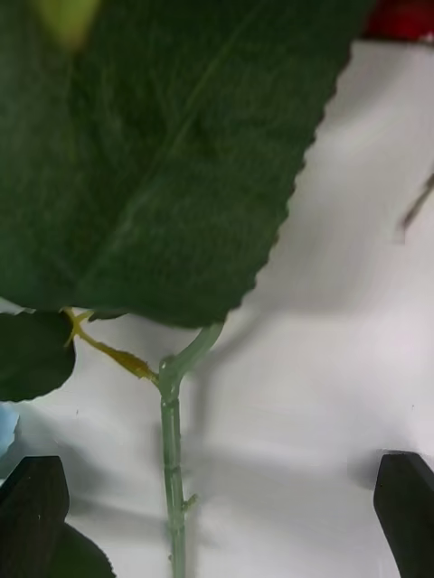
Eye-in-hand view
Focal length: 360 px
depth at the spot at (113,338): 11.3 cm
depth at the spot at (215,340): 9.8 cm
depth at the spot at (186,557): 14.3 cm
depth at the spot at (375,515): 10.5 cm
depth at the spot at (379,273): 7.9 cm
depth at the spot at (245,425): 10.7 cm
